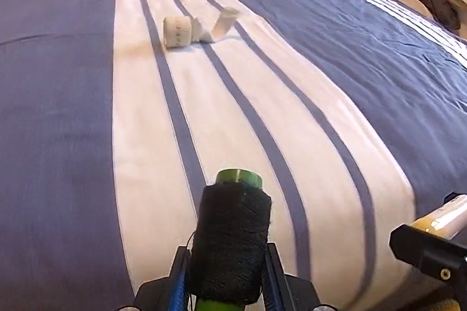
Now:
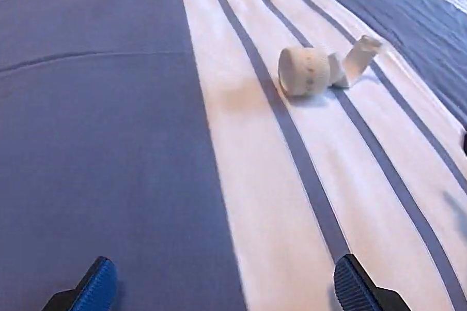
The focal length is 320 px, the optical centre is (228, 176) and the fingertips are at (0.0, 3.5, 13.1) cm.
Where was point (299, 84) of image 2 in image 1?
[171, 38]
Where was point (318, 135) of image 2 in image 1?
[180, 64]
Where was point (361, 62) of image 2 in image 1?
[226, 26]
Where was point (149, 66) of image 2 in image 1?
[81, 41]
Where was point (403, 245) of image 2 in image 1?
[228, 117]
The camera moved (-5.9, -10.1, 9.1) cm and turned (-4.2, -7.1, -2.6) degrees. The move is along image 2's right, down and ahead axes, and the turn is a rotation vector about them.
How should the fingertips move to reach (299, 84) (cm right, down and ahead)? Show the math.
In image 1: (171, 38)
Lens distortion: too large to triangulate
Depth by eye ~ 19.4 cm
Right of the camera ~ 4.5 cm
Down from the camera ~ -5.8 cm
From the fingertips = (right, down, depth) - fingertips = (4.5, -5.8, 19.4) - (0.0, 3.5, 13.1) = (4.5, -9.3, 6.3) cm
If I closed now, would that point be between the fingertips? no
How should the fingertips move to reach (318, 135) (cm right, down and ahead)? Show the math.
In image 1: (180, 64)
Lens distortion: too large to triangulate
Depth by eye ~ 18.7 cm
Right of the camera ~ 5.5 cm
Down from the camera ~ -2.5 cm
From the fingertips = (right, down, depth) - fingertips = (5.5, -2.5, 18.7) - (0.0, 3.5, 13.1) = (5.5, -6.0, 5.6) cm
If I closed now, would that point be between the fingertips? no
